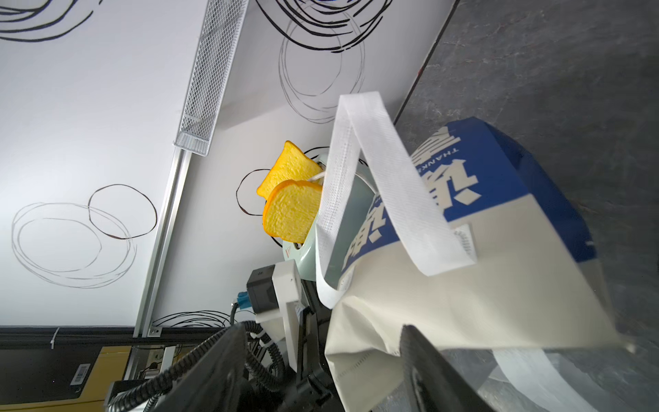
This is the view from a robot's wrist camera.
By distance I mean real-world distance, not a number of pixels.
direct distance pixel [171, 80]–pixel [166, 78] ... 0.7 cm
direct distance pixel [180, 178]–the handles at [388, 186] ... 46.2 cm
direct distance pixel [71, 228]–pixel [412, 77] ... 79.4 cm
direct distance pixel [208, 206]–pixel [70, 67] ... 29.8 cm
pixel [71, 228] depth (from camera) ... 45.8 cm
